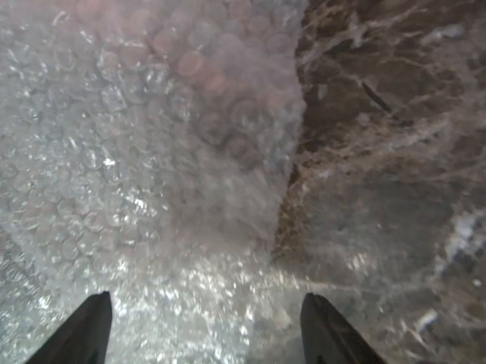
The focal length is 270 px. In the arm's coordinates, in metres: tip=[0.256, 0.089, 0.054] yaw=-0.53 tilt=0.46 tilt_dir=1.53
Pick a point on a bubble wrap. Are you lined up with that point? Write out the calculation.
Bubble wrap: pixel (61, 103)
Where the gripper would land: (224, 256)
Gap right in the picture: about -0.086 m
Gap up in the picture: about 0.070 m
Picture right, in the arm's axes = (cos(yaw), sin(yaw)) = (cos(-0.53), sin(-0.53)) = (0.863, -0.506)
Picture up, in the arm's axes = (-sin(yaw), cos(yaw)) = (0.506, 0.863)
Move = gap right * picture right + gap up * picture up = -0.086 * (0.863, -0.506) + 0.070 * (0.506, 0.863) = (-0.039, 0.104) m
Target = tip + move = (0.256, 0.089) + (-0.039, 0.104) = (0.217, 0.193) m
Length of the move = sqrt((-0.039)^2 + 0.104^2) = 0.111 m
Lined up (within 0.02 m)? 0.111 >= 0.02, so no
